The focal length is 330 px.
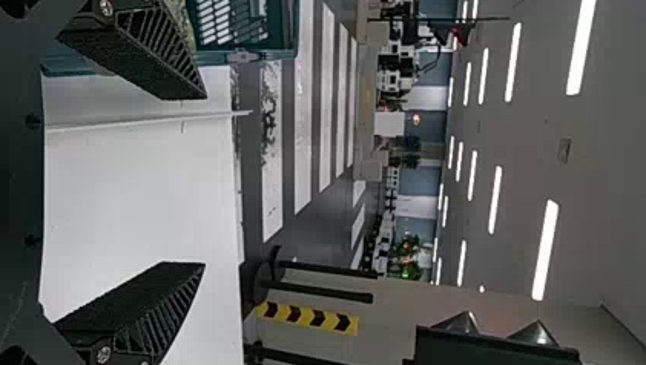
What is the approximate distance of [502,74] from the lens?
6199 mm

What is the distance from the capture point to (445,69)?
458.81 inches

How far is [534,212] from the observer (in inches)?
164.94

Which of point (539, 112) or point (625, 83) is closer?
point (625, 83)

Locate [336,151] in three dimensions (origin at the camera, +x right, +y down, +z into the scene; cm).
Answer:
(20.9, -47.6, 503.7)

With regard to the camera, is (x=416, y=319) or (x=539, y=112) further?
(x=539, y=112)

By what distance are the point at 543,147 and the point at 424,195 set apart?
816.7 centimetres

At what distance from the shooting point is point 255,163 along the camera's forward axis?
240.2cm

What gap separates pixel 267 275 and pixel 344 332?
0.728 m

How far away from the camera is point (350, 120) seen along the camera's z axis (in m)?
5.973

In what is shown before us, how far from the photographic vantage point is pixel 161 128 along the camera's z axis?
442 millimetres

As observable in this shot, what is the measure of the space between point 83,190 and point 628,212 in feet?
10.885

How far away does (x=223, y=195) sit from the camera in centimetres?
60.0

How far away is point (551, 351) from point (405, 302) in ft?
4.375

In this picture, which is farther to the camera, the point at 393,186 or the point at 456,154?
the point at 393,186

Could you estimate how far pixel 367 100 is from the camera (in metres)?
7.137

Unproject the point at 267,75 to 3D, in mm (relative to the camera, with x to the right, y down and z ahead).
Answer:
(-415, -804, 2496)
